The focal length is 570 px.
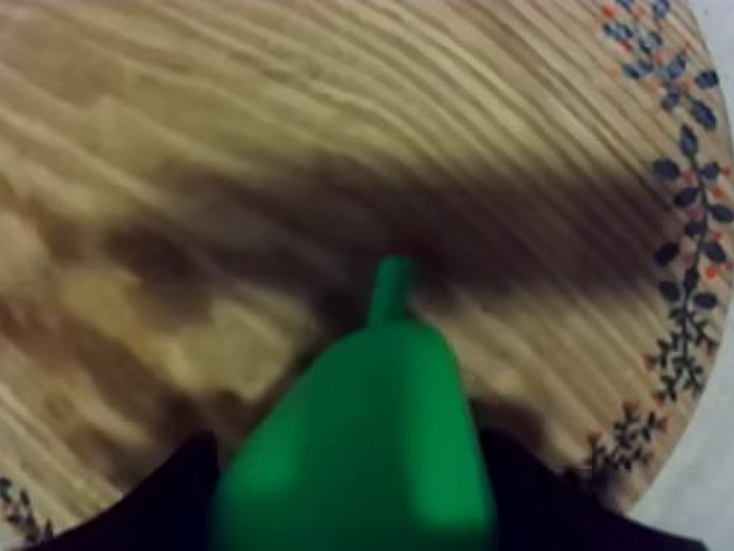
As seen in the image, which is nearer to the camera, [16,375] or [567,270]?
[567,270]

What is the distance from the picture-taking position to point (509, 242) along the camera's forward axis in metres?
0.157

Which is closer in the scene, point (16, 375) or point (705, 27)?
point (705, 27)

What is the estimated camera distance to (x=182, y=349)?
0.178m

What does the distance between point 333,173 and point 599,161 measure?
2.99 inches

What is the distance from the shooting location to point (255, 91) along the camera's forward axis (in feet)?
0.511

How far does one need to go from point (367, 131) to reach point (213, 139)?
46 mm

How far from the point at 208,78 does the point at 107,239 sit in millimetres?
62

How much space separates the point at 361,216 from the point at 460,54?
0.054 m

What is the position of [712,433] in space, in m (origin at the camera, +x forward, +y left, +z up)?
(0.171, -0.126, -0.056)

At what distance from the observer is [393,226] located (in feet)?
0.527

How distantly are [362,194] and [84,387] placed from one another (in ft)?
0.401

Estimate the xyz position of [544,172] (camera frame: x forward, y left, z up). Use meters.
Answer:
(0.151, -0.050, 0.029)

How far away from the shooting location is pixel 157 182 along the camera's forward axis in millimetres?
165

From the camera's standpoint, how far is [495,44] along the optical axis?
0.146m

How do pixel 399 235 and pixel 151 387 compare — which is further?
pixel 151 387

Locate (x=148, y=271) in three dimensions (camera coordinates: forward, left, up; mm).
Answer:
(172, 70, 1)

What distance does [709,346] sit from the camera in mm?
153

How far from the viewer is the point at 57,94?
16.1cm

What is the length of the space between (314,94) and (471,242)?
0.200 feet

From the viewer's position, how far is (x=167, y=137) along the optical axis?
0.529 feet
